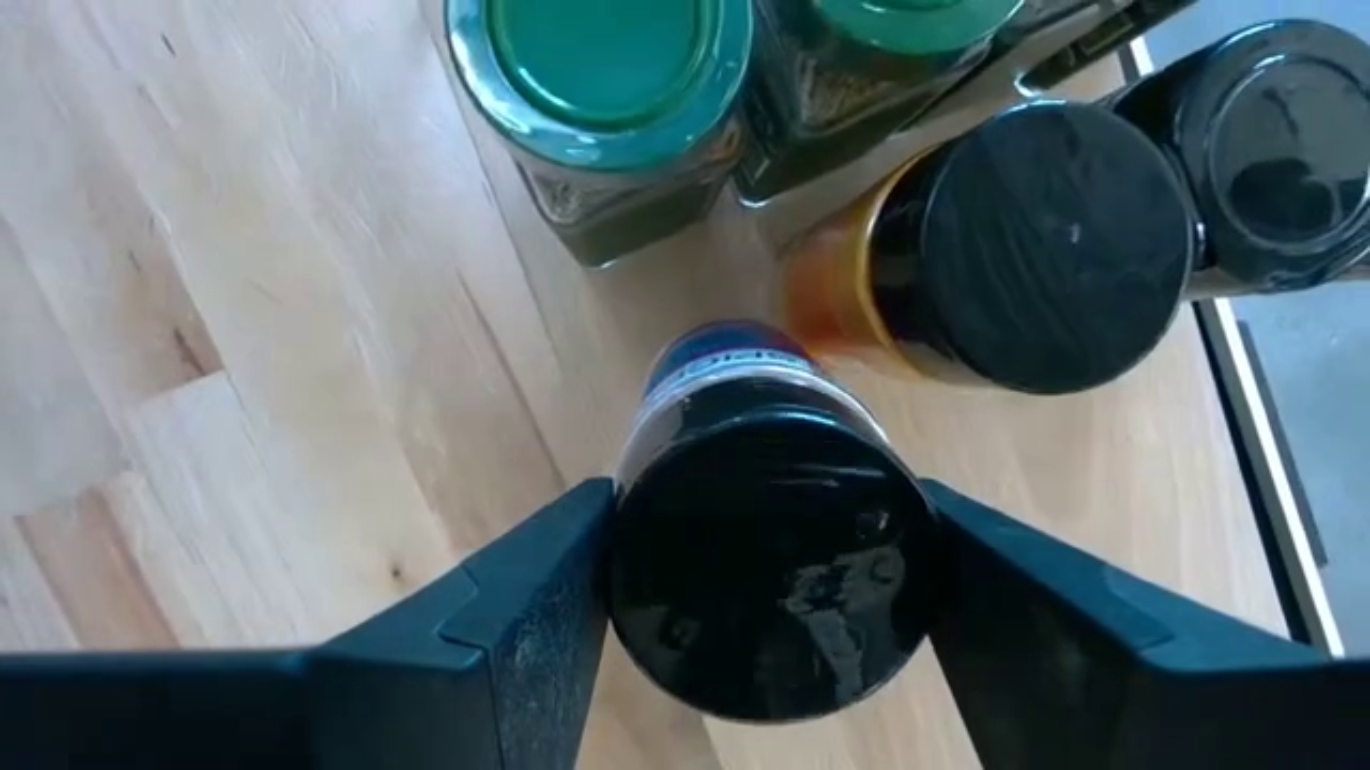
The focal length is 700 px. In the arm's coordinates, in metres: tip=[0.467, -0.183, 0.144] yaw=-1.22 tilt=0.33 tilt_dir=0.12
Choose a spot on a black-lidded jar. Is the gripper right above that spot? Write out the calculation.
Black-lidded jar: at (769, 544)
Going straight down, the gripper lands at: (766, 510)
Offset right in the picture ~ -0.004 m
Offset up in the picture ~ 0.000 m
Picture right, in the arm's axes = (cos(yaw), sin(yaw)) = (cos(-1.22), sin(-1.22)) = (0.344, -0.939)
Picture up, in the arm's axes = (-sin(yaw), cos(yaw)) = (0.939, 0.344)
Move = offset right * picture right + offset up * picture up = -0.004 * (0.344, -0.939) + 0.000 * (0.939, 0.344) = (-0.001, 0.004) m
Goal = tip + move = (0.467, -0.183) + (-0.001, 0.004) = (0.466, -0.179) m
Length of the move = sqrt((-0.001)**2 + 0.004**2) = 0.004 m
Lined up (within 0.02 m)? 0.004 < 0.02, so yes
